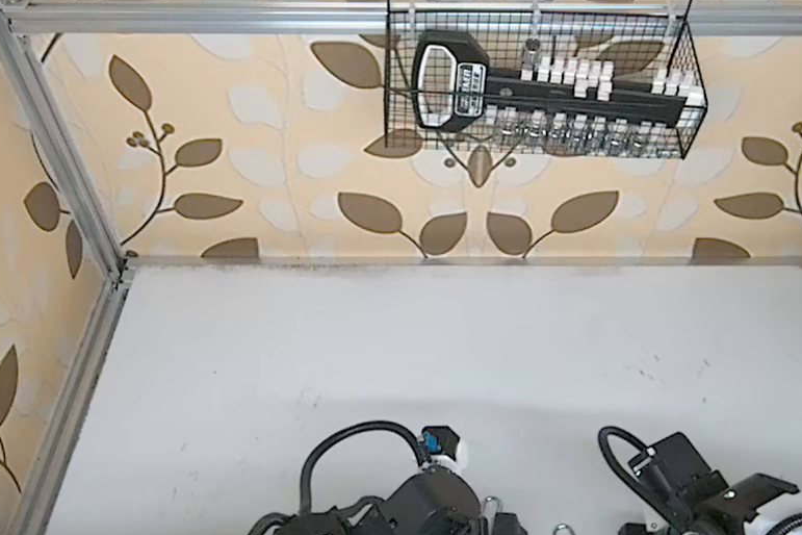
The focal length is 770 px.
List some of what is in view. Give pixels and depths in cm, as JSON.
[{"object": "black socket holder tool", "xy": [581, 103], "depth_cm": 83.6}, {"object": "aluminium frame horizontal bar", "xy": [24, 17], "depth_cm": 92.9}]
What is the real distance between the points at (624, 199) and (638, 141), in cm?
28.3
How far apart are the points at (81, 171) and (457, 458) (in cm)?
76.6
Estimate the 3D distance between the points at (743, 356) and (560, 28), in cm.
53.4
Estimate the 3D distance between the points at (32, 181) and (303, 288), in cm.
40.8
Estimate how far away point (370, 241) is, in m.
1.242
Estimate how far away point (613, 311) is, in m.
1.204
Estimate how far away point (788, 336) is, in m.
1.145
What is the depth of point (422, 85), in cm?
87.1
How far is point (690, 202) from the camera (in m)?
1.184
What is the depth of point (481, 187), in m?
1.152
